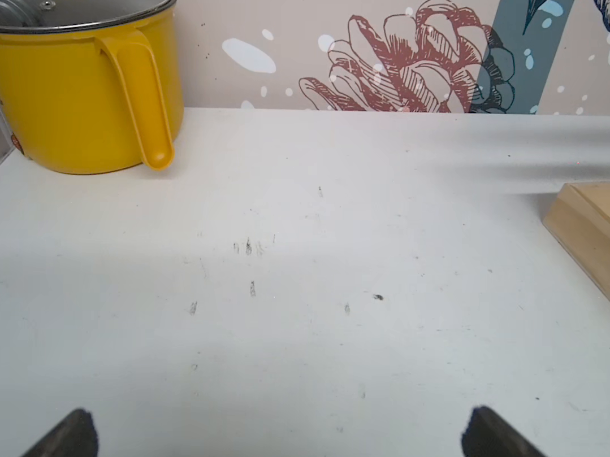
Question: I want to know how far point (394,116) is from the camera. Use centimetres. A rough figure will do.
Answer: ~45 centimetres.

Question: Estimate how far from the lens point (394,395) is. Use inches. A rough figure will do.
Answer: ~8 inches.

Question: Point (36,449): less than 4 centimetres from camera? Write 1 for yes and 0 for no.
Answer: 0

